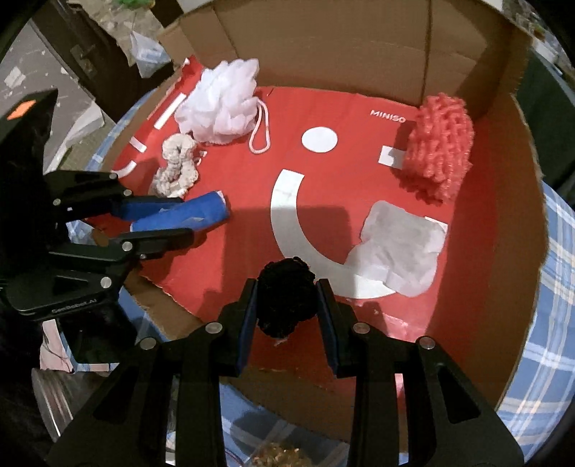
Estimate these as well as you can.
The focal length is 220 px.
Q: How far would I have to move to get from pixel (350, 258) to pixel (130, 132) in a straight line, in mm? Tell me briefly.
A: Around 268 millimeters.
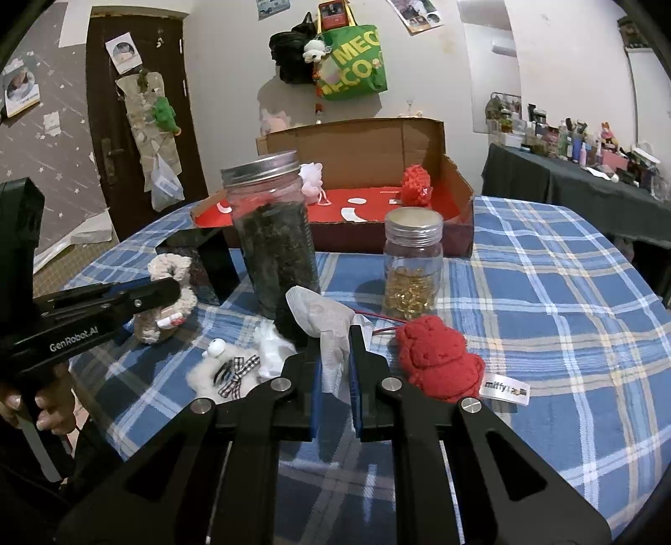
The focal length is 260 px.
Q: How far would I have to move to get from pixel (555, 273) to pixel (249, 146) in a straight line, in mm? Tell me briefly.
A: Around 1657 millimeters.
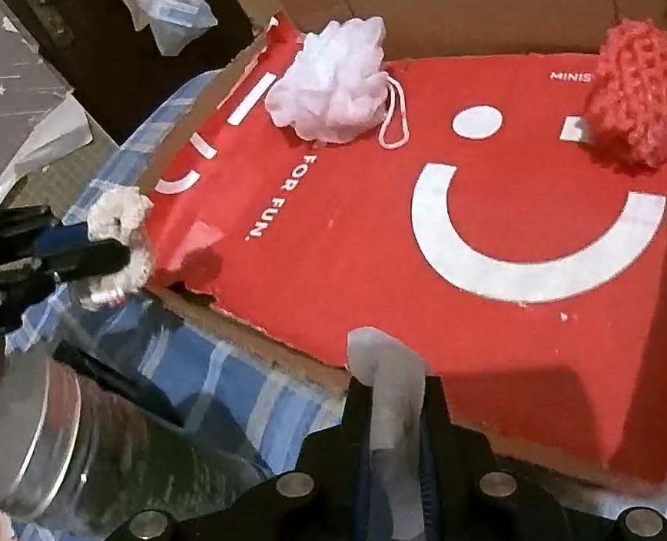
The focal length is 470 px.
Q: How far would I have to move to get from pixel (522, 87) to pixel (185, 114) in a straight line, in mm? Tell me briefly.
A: Around 249 millimeters.
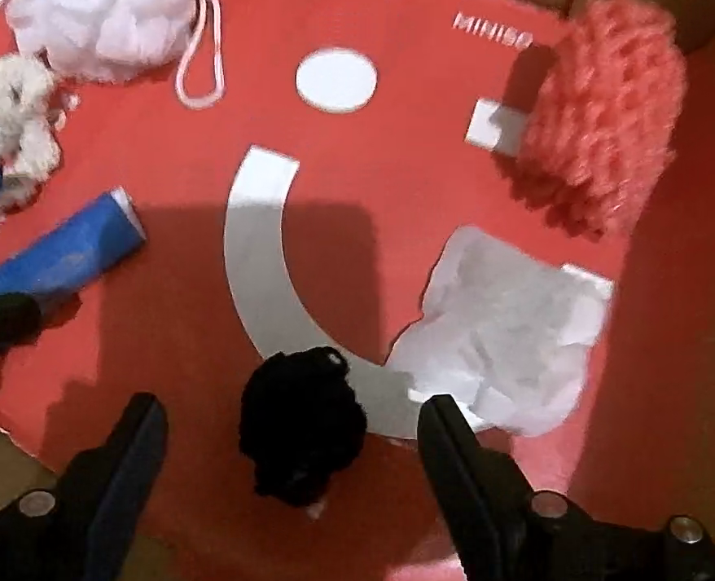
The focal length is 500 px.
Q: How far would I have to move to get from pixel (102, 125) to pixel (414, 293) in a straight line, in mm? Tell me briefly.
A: Around 147 millimeters.
